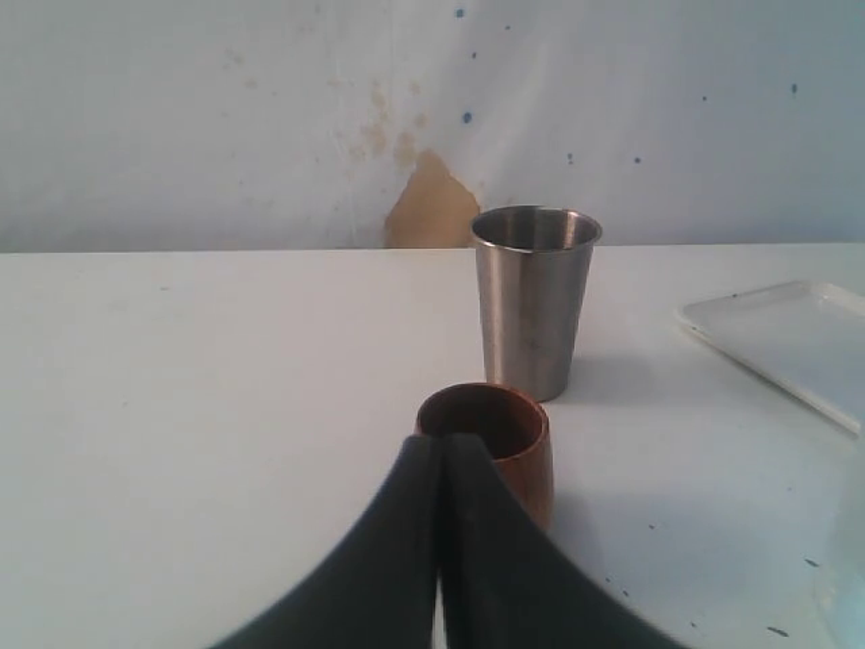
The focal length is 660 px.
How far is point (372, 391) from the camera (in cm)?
49.2
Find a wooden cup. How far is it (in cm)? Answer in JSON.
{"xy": [525, 465], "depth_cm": 30.6}
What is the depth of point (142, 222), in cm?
74.5
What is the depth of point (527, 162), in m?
0.720
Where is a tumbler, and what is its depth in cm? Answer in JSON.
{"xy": [533, 303], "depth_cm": 43.9}
